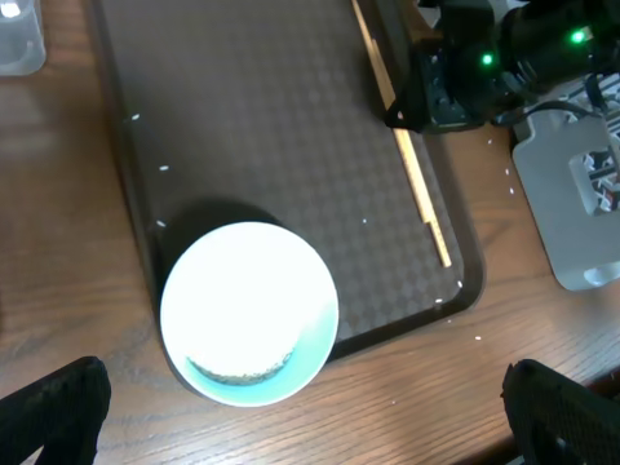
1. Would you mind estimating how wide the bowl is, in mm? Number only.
119
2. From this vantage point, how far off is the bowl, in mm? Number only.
314
